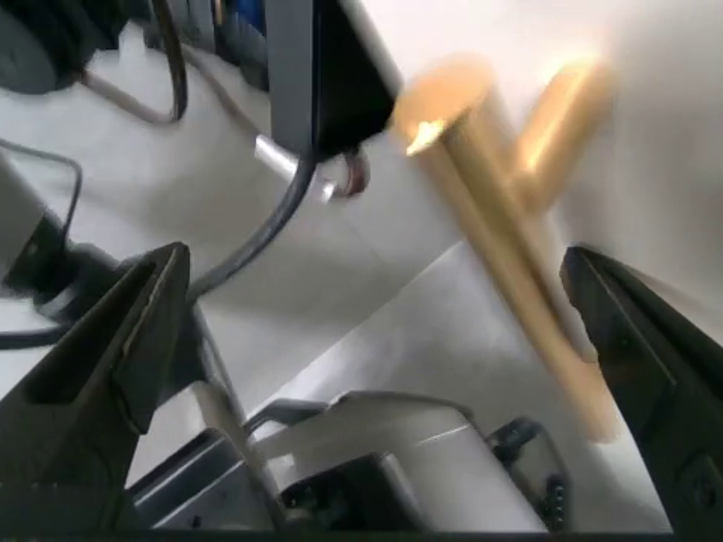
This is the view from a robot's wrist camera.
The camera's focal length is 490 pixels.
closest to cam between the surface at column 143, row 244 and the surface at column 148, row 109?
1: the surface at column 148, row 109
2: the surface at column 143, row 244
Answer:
1
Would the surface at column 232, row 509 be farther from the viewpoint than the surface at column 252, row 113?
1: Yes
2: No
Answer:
2
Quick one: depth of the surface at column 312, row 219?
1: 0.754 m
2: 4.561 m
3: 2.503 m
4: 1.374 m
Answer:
1
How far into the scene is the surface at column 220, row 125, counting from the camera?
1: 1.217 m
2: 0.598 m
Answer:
2
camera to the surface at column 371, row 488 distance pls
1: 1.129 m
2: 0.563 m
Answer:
2
